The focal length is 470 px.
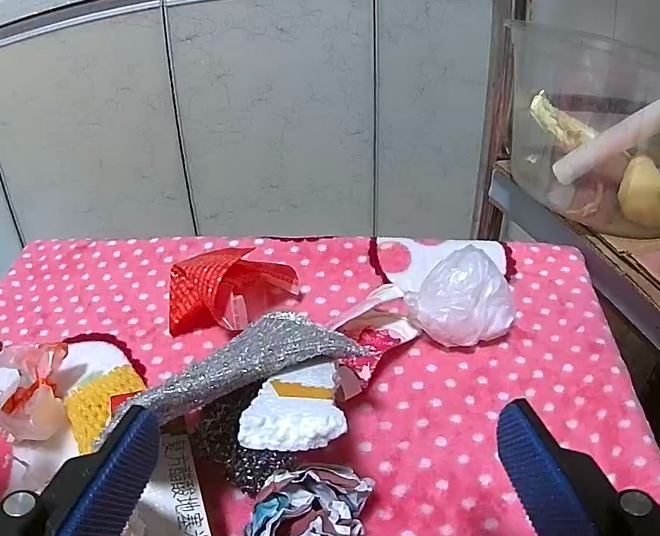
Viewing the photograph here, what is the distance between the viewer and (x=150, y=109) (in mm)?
800

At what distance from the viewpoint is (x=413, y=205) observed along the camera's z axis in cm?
106.5

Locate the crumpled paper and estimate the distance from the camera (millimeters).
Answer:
(303, 530), 161 millimeters

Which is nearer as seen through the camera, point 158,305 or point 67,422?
point 67,422

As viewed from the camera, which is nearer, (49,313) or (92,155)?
(49,313)

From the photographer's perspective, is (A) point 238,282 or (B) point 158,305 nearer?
(A) point 238,282

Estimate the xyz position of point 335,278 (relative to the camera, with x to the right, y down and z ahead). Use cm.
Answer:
(0.4, 0.8, 35.7)

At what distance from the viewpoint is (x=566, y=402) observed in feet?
0.823

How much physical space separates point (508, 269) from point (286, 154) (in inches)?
25.72

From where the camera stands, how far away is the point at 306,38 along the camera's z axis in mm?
803

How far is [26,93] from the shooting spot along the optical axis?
70.4 centimetres

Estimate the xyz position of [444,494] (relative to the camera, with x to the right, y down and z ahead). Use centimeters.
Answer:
(5.8, 11.3, 21.0)

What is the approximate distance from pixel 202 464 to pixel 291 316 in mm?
94

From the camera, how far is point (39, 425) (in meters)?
0.215

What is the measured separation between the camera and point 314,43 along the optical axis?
32.01 inches

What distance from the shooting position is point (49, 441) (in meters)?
0.232

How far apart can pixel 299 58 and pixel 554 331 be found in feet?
2.350

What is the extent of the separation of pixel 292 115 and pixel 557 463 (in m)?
0.877
